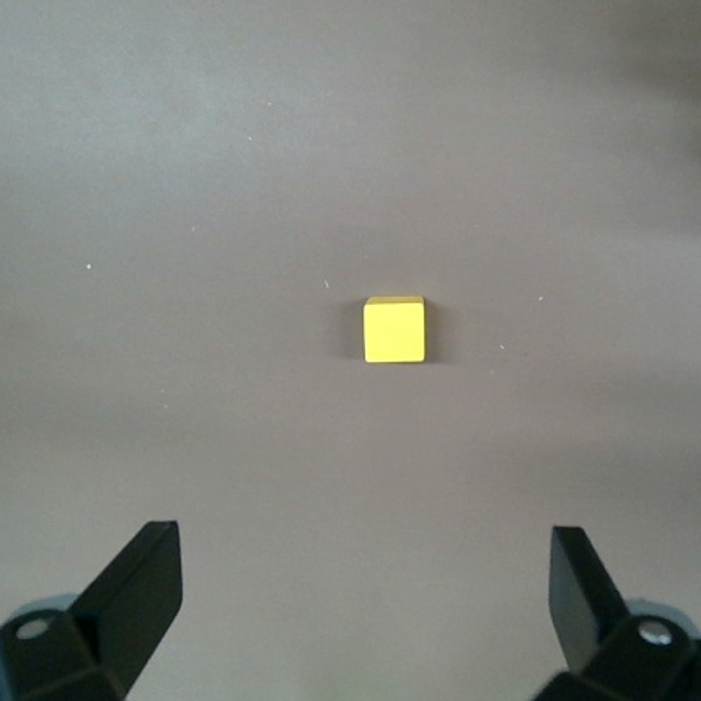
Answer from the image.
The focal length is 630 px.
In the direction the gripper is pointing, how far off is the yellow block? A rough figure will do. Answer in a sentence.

The forward distance from the fingertips along the tool axis to the yellow block is 36 centimeters.

